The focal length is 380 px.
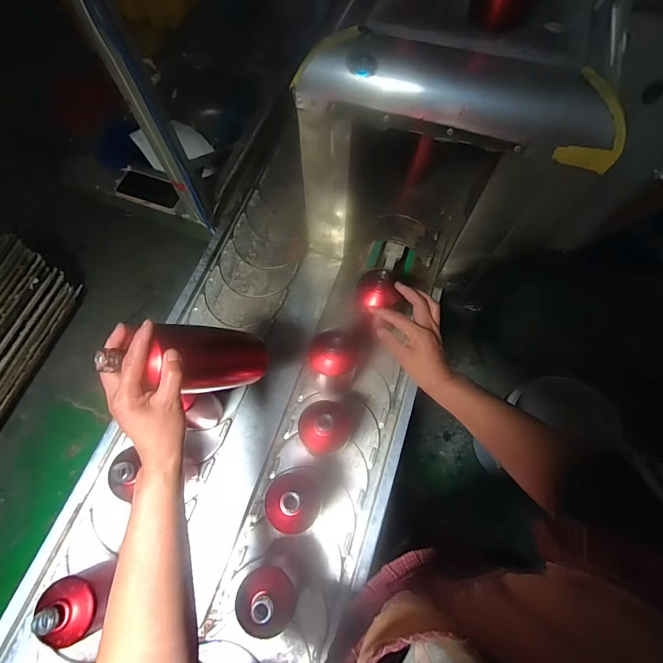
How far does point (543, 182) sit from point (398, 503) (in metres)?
1.13

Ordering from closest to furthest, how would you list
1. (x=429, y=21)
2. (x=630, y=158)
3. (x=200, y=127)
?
1. (x=429, y=21)
2. (x=630, y=158)
3. (x=200, y=127)

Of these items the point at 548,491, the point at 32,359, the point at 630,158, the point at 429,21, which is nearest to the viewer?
the point at 548,491

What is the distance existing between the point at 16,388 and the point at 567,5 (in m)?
1.80

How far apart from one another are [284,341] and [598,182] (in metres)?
0.74

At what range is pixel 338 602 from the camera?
633mm

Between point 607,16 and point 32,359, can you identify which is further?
point 32,359

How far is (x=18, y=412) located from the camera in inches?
55.11

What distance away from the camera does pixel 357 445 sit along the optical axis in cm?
72.3

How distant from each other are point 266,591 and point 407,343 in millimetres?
370

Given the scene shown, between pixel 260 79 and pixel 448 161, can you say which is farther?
pixel 260 79

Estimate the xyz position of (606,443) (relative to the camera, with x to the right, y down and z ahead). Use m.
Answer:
(0.899, 0.366, 1.249)

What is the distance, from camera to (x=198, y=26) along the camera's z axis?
1.13m

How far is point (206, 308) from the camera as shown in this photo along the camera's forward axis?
83.7cm

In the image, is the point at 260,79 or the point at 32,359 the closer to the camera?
the point at 260,79

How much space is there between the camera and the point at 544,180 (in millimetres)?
838

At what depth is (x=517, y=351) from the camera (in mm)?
1444

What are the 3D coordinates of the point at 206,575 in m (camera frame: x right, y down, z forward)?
(-0.208, 0.406, 0.635)

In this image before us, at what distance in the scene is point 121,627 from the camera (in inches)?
13.28

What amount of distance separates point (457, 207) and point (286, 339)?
51.5 cm

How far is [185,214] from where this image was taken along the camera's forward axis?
3.162 ft

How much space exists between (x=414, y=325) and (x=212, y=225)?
64.6cm

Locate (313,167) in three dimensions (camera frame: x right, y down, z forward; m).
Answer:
(-0.030, -0.282, 0.657)
